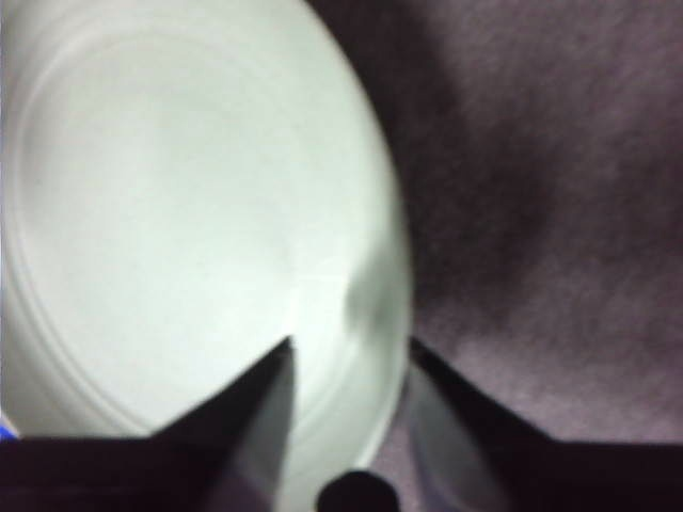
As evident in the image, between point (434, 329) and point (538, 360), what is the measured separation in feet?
0.095

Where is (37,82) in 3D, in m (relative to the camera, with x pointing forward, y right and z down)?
(0.163, -0.105, -0.058)

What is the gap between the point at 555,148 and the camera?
0.384ft

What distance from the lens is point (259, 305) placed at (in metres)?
0.157

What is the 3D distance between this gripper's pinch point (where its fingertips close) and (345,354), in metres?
0.013

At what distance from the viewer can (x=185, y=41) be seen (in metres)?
0.139

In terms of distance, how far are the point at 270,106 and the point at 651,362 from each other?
0.394 feet

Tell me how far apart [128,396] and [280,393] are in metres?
0.115

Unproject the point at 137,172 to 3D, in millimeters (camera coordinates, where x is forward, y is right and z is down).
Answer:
(162, -72, -28)

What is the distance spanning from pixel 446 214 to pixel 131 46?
0.108m

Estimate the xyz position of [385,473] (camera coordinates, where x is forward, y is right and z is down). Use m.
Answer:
(0.162, 0.012, 0.073)

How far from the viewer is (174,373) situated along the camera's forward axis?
7.11 inches

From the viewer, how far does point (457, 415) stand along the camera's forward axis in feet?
0.291

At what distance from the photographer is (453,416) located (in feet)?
0.291

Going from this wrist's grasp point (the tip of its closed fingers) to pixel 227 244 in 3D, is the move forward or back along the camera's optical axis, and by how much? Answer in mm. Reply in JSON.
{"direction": "forward", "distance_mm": 21}

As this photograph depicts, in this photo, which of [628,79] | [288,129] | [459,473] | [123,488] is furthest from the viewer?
[288,129]

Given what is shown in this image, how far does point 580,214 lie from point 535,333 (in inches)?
1.33

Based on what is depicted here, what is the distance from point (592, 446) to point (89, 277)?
0.601 ft

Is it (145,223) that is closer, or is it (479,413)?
(479,413)

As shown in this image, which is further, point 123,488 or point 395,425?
point 395,425

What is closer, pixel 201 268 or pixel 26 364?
pixel 201 268

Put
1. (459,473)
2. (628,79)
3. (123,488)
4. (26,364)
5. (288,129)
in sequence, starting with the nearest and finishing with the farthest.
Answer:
1. (123,488)
2. (459,473)
3. (628,79)
4. (288,129)
5. (26,364)

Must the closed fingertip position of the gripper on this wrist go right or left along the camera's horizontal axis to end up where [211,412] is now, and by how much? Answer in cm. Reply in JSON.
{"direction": "left", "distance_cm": 2.5}

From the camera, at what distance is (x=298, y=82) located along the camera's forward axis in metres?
0.129

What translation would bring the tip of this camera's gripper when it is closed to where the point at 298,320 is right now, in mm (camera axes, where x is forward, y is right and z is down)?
(19, -16, -5)

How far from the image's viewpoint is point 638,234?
0.376ft

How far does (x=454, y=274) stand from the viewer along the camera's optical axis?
0.441ft
